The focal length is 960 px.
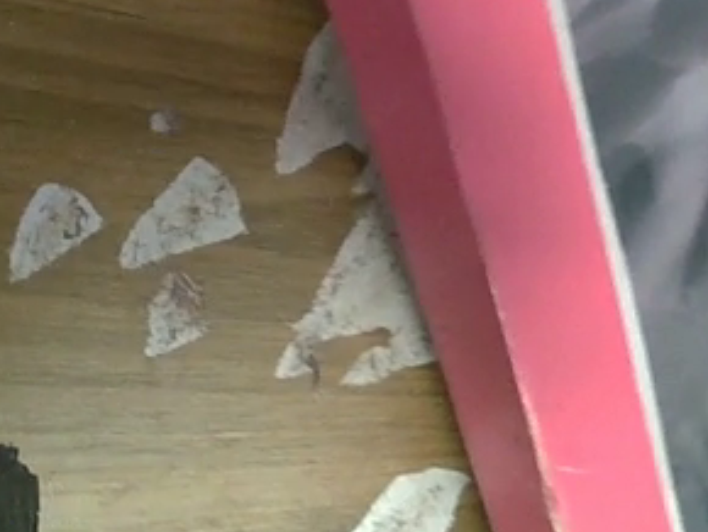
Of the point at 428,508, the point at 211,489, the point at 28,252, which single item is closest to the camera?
the point at 28,252

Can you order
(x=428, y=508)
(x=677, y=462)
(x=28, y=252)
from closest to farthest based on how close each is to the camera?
1. (x=28, y=252)
2. (x=428, y=508)
3. (x=677, y=462)

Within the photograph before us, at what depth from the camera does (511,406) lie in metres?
0.137

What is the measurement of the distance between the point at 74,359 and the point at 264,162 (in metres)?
0.035

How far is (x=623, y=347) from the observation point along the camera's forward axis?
0.464 feet

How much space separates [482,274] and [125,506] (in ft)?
0.181

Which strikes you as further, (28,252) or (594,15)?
(594,15)

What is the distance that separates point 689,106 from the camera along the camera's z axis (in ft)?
0.555

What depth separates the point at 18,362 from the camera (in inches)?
4.65

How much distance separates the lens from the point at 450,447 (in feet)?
0.518

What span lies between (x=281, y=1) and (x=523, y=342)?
56 mm

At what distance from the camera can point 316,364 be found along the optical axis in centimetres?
14.1

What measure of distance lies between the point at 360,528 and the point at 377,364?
0.084 feet

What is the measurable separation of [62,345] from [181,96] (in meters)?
0.034

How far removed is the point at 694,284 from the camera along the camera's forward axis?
18.0 cm

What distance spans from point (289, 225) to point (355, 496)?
0.044 metres

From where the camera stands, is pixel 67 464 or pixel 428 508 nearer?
pixel 67 464

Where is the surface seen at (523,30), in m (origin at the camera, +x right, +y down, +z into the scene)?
(0.022, -0.030, 0.119)

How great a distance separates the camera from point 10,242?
0.115m

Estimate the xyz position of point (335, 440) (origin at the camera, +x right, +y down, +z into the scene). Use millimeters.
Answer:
(-2, 25, 145)

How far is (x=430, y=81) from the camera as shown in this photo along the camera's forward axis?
114 mm

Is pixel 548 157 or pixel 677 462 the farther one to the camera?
pixel 677 462

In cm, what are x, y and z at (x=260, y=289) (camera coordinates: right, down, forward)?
(-1.3, 0.3, 13.3)
